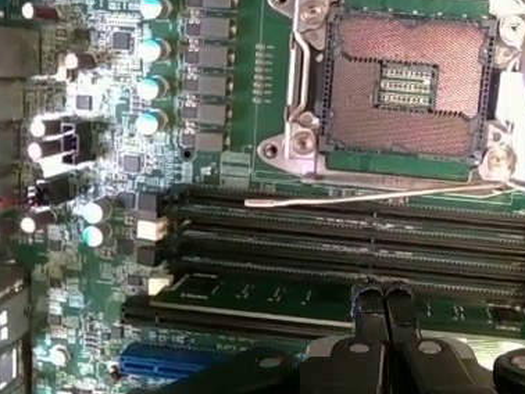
(1) To pick up the empty processor socket, how wide is it across?
Solution: 0.057 m
(2) How far is the ram from where the picture was taken?
Solution: 0.195 m
(3) depth from camera for the empty processor socket
Solution: 0.197 m
